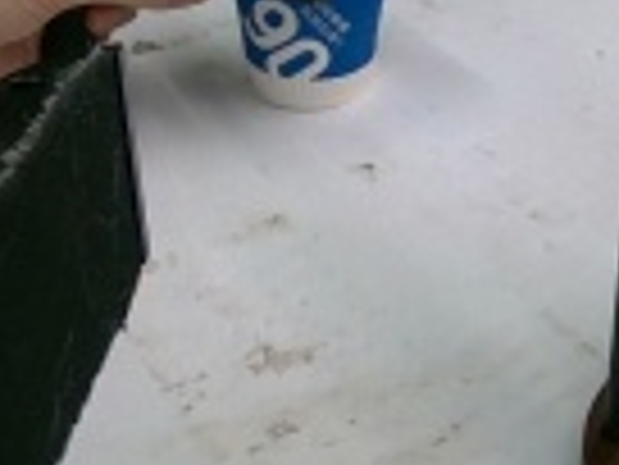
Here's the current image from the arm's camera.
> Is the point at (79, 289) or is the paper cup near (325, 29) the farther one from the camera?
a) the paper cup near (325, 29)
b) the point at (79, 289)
a
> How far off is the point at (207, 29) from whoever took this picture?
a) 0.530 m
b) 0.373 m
a
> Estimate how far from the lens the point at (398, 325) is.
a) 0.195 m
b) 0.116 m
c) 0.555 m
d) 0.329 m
d
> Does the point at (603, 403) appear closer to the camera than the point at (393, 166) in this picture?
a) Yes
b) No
a
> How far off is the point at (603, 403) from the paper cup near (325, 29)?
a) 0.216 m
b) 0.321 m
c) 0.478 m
a
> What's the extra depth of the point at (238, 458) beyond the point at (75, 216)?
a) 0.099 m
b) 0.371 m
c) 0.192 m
c
